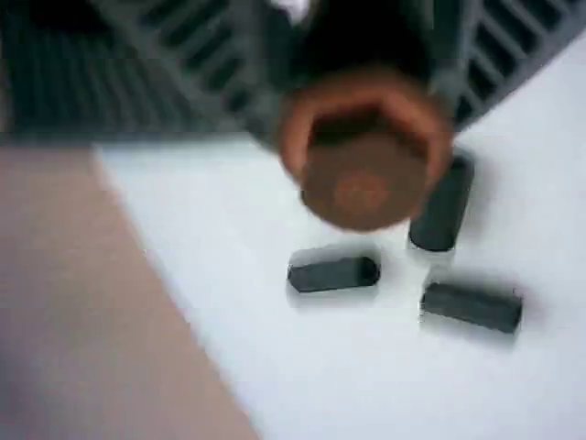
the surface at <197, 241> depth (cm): 26.6
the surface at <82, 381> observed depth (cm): 20.6
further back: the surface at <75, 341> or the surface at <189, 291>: surface at <189, 291>
